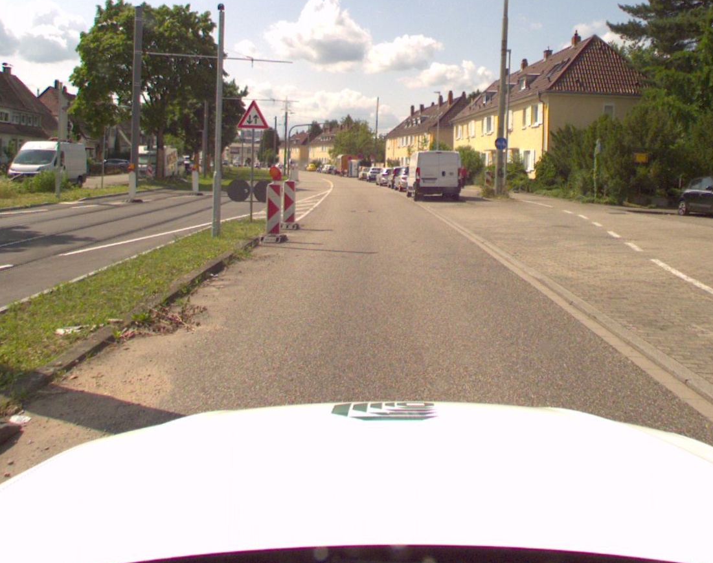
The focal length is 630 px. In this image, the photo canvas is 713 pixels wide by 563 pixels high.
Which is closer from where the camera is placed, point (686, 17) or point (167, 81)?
point (686, 17)

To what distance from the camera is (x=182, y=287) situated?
770 centimetres

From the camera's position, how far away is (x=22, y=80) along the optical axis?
62410mm

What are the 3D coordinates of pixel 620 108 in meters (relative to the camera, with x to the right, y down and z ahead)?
(16.29, -10.43, 36.94)

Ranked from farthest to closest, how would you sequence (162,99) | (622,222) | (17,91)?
(17,91) → (162,99) → (622,222)

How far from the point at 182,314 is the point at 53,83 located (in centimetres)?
7766

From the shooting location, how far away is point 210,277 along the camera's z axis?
29.3ft

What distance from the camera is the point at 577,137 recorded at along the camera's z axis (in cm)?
3309

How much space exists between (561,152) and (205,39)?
2493 cm

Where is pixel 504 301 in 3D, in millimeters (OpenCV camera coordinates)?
(1684, 198, 7230)

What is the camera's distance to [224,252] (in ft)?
34.5

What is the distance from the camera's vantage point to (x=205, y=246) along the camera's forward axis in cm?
1114

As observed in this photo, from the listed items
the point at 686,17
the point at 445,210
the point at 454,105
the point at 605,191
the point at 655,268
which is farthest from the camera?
the point at 454,105

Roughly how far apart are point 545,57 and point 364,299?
45281 mm

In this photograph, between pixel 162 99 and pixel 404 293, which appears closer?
pixel 404 293

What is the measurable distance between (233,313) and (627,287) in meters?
4.81

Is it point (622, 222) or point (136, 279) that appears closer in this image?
point (136, 279)

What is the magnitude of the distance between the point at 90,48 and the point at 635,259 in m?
38.3

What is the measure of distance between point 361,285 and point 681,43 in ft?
112

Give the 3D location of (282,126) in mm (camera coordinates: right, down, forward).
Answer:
(-1558, -3198, 12813)

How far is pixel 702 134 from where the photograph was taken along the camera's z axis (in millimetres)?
27261

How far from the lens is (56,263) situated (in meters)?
10.4

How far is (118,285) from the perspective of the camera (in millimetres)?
7737
